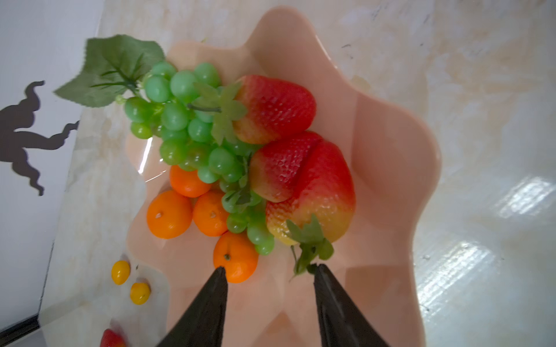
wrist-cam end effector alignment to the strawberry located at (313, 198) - 2.4 centimeters right, 2.2 centimeters up.
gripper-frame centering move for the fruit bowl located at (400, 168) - 6.3 centimeters right, 4.5 centimeters up.
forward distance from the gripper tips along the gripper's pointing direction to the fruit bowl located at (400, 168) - 2.3 centimeters.
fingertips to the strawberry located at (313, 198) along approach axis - 3.2 centimeters.
